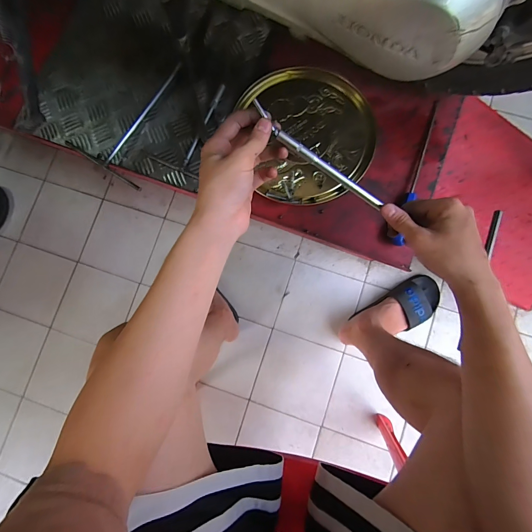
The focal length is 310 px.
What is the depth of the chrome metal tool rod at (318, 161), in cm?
33.5
